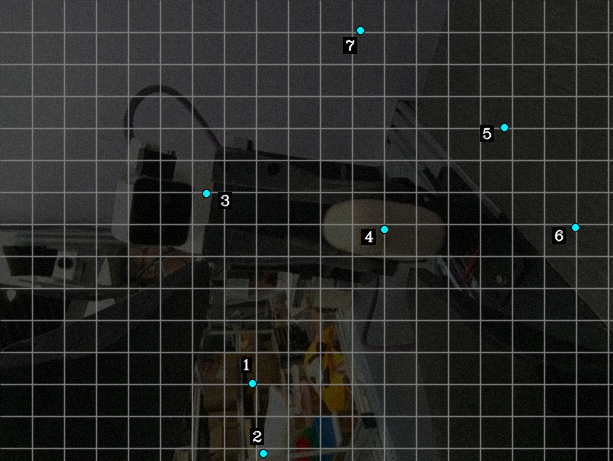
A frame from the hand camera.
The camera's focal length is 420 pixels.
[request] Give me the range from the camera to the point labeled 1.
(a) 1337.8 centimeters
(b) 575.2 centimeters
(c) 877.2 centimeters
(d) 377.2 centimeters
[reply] (d)
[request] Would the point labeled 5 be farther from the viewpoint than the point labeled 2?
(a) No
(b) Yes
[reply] (a)
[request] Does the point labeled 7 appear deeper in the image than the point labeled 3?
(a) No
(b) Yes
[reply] (b)
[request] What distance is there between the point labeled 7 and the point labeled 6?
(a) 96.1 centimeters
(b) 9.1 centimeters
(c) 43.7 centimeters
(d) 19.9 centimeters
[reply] (c)
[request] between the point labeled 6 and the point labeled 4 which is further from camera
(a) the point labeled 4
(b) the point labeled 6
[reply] (b)
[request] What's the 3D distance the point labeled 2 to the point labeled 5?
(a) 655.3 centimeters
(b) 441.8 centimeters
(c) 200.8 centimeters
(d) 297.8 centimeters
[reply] (d)
